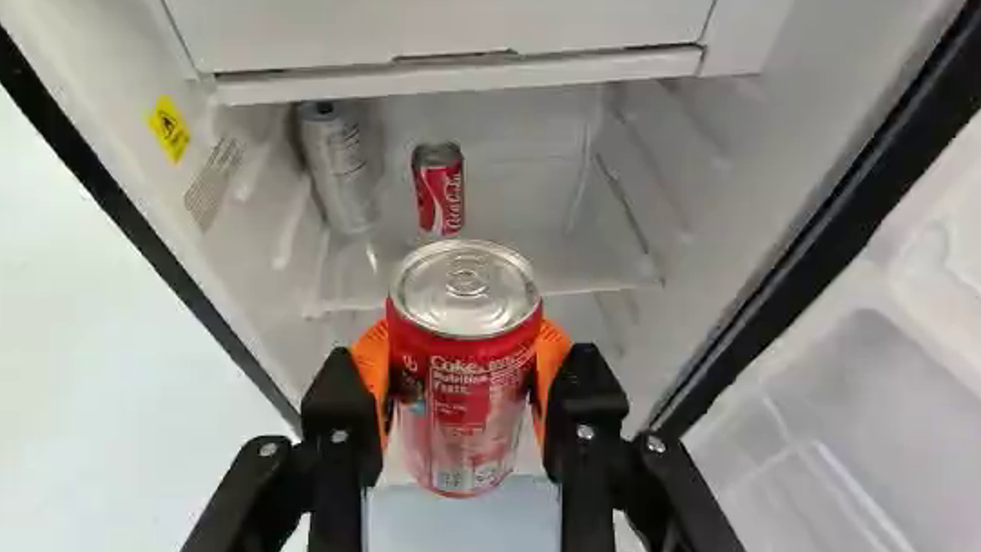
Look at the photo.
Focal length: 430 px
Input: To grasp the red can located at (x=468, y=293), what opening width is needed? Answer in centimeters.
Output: approx. 4.6 centimeters
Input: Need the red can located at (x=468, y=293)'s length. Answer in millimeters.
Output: approx. 95 millimeters
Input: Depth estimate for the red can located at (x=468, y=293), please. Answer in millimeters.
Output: approx. 140 millimeters
